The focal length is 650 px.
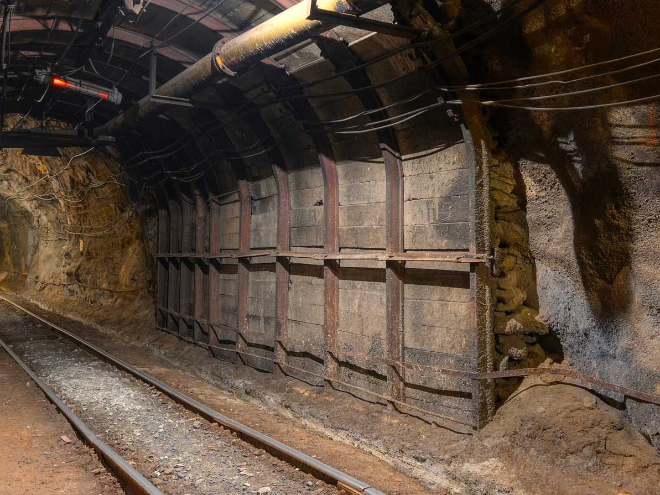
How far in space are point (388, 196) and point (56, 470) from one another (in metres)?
5.25

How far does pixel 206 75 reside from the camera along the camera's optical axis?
29.2 ft

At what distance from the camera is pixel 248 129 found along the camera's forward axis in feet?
37.5

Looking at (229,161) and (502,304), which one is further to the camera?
(229,161)

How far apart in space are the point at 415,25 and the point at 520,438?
14.8 ft

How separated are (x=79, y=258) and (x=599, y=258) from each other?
1943 cm

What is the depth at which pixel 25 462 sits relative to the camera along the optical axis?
6811 mm

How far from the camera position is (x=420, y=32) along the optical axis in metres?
7.11

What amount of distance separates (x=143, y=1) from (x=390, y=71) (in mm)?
3685

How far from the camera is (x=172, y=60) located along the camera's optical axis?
11.1 m

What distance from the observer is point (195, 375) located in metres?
11.8

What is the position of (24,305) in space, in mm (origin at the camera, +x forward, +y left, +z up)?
(23300, 11369, -2076)

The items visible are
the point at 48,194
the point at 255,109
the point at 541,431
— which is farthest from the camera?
the point at 48,194

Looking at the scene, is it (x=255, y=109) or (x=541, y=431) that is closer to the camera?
(x=541, y=431)

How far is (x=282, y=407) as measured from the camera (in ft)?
31.4

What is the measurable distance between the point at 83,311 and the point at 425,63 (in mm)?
17036

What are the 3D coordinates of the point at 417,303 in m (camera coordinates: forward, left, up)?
(8.54, -1.10, -0.71)

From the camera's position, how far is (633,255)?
6.57m

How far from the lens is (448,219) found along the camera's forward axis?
8003 millimetres

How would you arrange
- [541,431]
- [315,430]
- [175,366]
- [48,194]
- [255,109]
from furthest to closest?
[48,194]
[175,366]
[255,109]
[315,430]
[541,431]

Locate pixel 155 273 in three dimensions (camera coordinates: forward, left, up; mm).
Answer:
(17799, 4937, -689)

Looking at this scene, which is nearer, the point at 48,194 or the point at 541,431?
the point at 541,431

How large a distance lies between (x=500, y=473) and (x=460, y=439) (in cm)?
103
